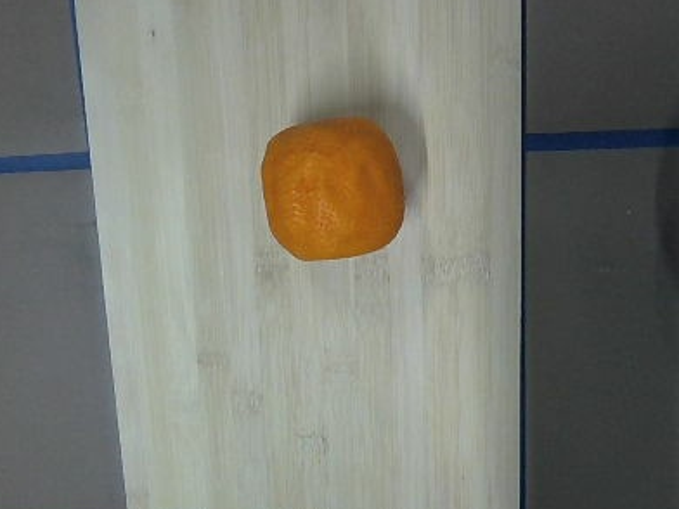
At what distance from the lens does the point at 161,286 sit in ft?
1.558

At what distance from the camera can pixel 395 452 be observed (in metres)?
0.478

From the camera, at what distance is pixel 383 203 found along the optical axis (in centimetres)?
38.5

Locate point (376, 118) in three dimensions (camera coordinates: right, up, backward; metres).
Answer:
(0.020, 0.074, -0.436)

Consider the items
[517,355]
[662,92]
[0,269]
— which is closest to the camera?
[662,92]

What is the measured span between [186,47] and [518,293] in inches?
9.00

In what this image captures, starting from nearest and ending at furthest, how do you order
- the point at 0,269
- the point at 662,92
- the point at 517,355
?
the point at 662,92
the point at 517,355
the point at 0,269

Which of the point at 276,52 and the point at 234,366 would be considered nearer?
the point at 276,52

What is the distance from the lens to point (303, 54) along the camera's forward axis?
1.422 feet

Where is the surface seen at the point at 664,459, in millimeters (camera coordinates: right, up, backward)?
(193, -122, -470)

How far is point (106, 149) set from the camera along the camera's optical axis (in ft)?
1.511

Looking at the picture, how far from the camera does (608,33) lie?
16.57 inches

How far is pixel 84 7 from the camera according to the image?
445 mm

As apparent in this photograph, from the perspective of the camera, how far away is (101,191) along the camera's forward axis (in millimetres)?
467

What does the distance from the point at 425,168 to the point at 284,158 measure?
0.090 meters

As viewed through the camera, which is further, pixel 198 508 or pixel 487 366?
pixel 198 508

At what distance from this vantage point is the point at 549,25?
424 mm

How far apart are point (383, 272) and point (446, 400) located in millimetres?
85

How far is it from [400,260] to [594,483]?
182 millimetres

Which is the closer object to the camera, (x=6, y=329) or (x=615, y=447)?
(x=615, y=447)

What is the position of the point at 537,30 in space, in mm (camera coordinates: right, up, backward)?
(106, 120, -425)

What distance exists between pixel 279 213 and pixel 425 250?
99mm

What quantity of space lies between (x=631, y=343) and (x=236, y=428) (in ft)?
0.783
